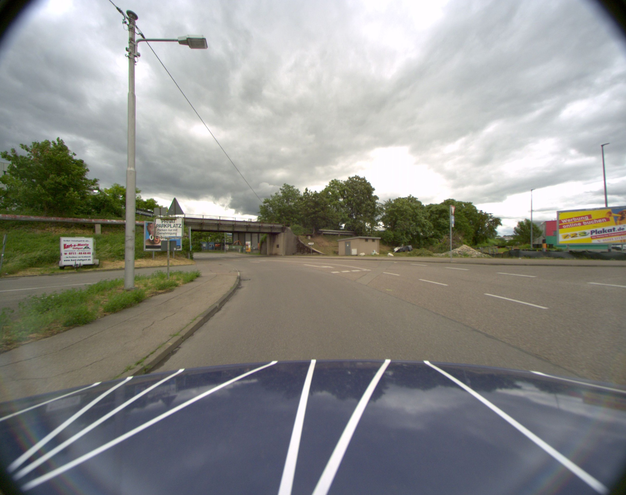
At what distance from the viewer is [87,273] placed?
583 inches

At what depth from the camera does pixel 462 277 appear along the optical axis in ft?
32.8

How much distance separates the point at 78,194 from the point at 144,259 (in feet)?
28.7

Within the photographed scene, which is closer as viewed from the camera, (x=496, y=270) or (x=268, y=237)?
(x=496, y=270)

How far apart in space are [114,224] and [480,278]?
3208 centimetres

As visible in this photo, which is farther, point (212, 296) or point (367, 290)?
point (367, 290)

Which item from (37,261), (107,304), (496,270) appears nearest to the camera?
(107,304)

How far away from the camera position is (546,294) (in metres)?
6.43

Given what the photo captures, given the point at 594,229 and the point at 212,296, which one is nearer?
the point at 212,296

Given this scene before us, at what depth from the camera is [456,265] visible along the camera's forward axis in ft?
51.3

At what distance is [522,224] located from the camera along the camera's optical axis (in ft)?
150

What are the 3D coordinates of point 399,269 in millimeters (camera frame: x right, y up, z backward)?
(5459, -1238, -14019)

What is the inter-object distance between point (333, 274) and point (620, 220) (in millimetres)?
22219

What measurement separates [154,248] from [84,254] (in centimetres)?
589

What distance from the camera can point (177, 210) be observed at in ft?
30.5

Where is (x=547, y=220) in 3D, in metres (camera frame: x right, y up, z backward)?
(47.16, 5.93, -44.53)

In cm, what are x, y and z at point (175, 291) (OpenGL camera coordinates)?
(-516, -156, -819)

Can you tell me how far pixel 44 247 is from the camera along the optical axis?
58.7 ft

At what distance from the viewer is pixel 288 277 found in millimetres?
12774

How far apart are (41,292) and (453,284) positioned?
1561 centimetres

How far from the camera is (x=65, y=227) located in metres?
21.9

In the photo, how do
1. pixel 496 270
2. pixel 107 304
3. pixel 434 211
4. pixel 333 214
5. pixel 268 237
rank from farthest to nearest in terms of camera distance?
1. pixel 434 211
2. pixel 268 237
3. pixel 333 214
4. pixel 496 270
5. pixel 107 304

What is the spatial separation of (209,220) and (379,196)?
37793 mm
